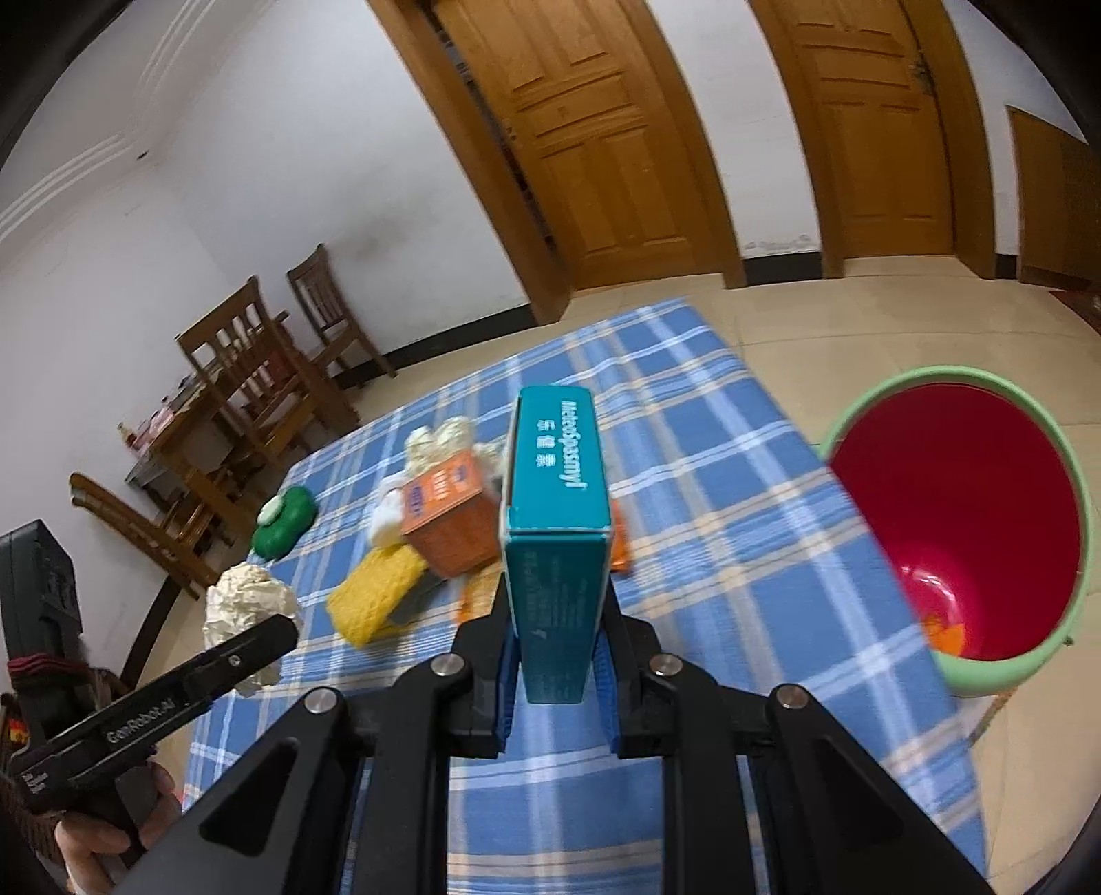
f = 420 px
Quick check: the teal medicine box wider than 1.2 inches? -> No.
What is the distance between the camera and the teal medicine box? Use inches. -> 3 inches.
